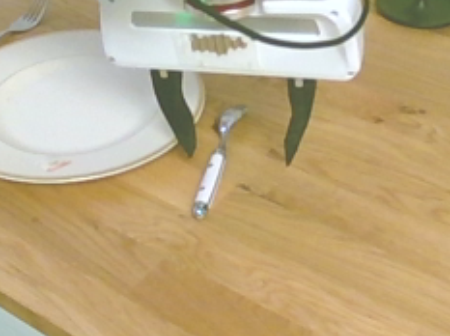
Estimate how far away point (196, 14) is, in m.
0.55
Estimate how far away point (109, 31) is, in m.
0.58
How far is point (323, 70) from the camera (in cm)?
55.0
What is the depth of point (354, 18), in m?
0.52
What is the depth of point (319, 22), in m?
0.52
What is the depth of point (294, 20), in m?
0.53
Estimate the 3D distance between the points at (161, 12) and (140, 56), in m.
0.05
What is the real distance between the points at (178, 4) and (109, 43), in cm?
7.2
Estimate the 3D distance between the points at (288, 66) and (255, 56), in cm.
2.5
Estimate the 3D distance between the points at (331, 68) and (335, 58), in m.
0.009
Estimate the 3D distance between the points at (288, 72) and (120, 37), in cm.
13.2
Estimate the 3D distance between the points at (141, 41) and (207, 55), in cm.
5.2
